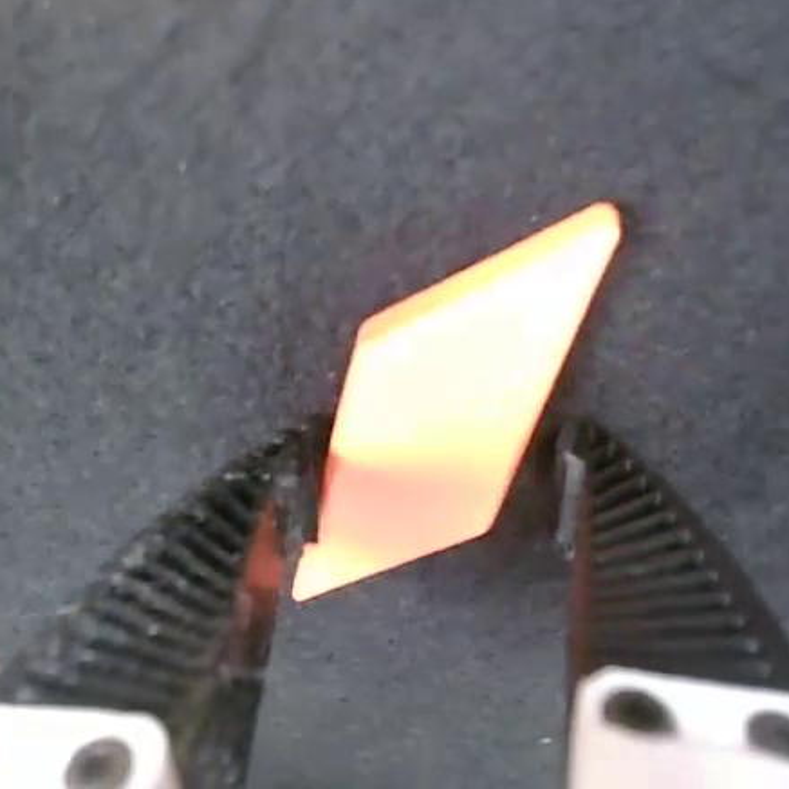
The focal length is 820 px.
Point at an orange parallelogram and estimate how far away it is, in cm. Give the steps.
Position in the image: (454, 403)
Endpoints: (350, 355), (531, 436)
Apparent size = √((531 − 350)² + (436 − 355)²) = 198 px
True size ≈ 2.7 cm
Distance from the camera = focal length × true size / apparent size = 820 × 2.7 / 198 = 11.2 cm
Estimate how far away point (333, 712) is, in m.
0.15
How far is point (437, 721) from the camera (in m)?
0.15
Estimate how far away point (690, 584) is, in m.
0.09
